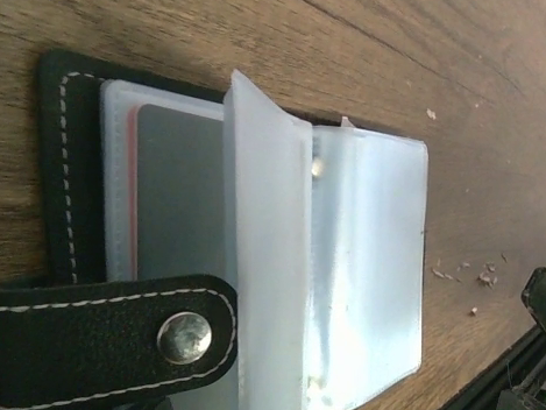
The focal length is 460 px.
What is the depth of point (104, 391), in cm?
7.6
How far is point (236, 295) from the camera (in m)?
0.086
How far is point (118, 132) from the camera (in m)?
0.089
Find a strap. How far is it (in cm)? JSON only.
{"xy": [70, 348], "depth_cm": 7.2}
